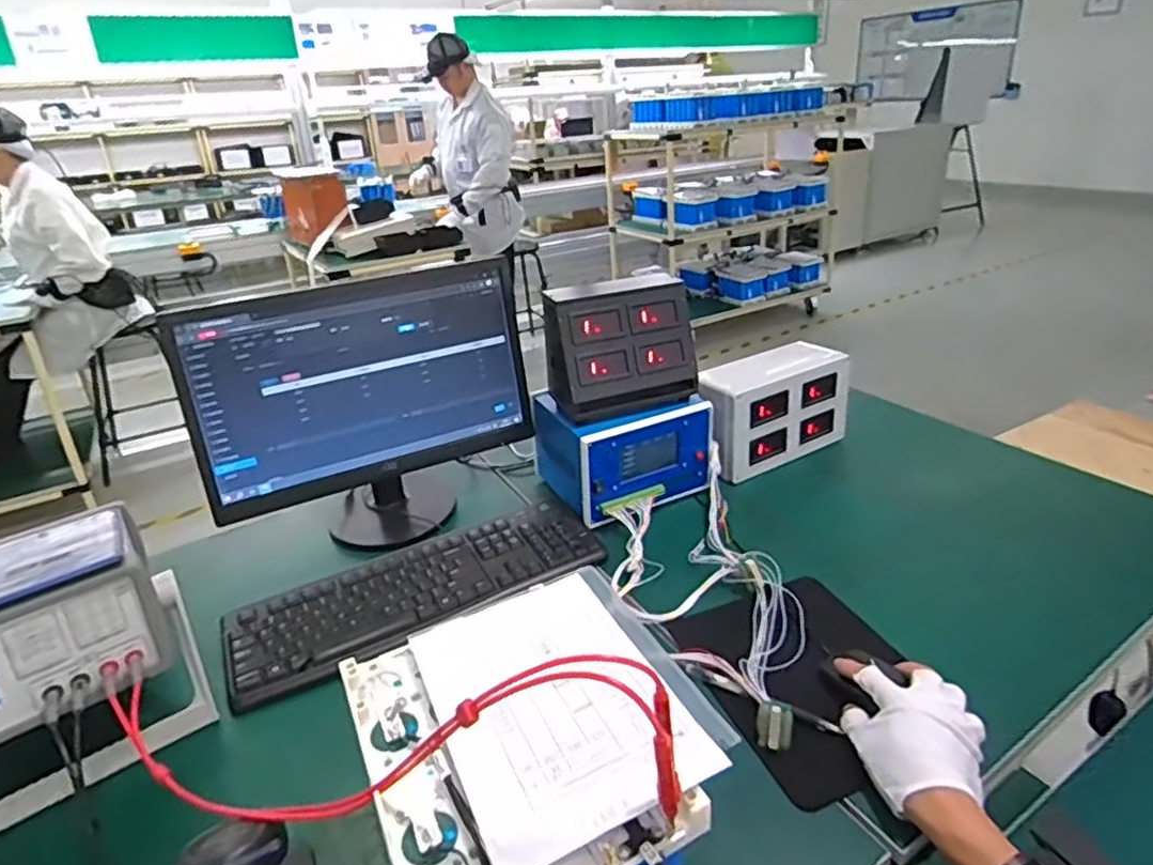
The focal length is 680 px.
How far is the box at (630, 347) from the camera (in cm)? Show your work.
Edge pixels: (545, 360), (693, 335)
True span: about 21.3 cm
Span in pixels = sqrt((693 - 545)^2 + (360 - 335)^2) = 150 px
Distance = focal length * true span / span in pixels = 680 * 21.3 / 150 = 96.6 cm
